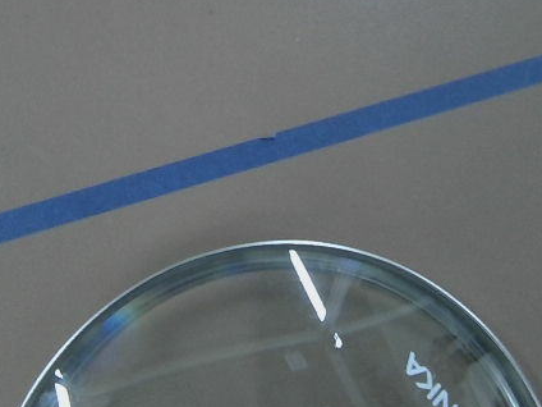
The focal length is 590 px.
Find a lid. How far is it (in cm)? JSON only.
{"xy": [290, 376], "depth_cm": 19.7}
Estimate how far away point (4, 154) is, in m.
0.205
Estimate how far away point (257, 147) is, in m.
0.211
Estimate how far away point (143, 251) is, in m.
0.202
